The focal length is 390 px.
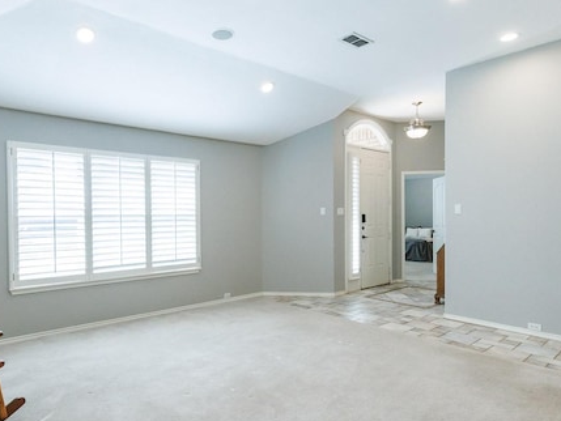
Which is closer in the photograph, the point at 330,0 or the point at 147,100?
the point at 330,0

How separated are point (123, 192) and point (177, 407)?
288cm

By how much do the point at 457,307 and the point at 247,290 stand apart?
2878mm

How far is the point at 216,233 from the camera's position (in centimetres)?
566

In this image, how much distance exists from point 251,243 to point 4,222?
3471mm

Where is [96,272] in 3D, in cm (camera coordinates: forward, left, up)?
(430, 216, -73)

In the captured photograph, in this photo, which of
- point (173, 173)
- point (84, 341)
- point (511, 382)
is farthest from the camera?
point (173, 173)

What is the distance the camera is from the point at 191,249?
5.31 m

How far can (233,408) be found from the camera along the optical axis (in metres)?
2.49

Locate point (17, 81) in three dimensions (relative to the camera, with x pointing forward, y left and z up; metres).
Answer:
(3.36, 2.41, 1.18)

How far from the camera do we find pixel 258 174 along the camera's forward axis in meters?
6.34

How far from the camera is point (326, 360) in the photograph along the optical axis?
3.43m

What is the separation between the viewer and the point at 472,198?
15.8 ft

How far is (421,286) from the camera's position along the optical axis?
7047 millimetres

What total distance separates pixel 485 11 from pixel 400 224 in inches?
173

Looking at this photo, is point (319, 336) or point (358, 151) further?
point (358, 151)

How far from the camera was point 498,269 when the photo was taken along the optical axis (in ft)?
15.1

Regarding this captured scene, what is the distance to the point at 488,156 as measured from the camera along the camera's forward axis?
4.70 m

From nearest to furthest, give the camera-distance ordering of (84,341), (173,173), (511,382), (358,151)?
(511,382)
(84,341)
(173,173)
(358,151)

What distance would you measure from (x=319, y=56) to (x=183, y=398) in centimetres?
343

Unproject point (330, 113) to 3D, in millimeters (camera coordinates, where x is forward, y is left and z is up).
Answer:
(5742, -678, 1381)

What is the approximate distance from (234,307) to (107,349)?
2.09 m

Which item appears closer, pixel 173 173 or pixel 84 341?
pixel 84 341
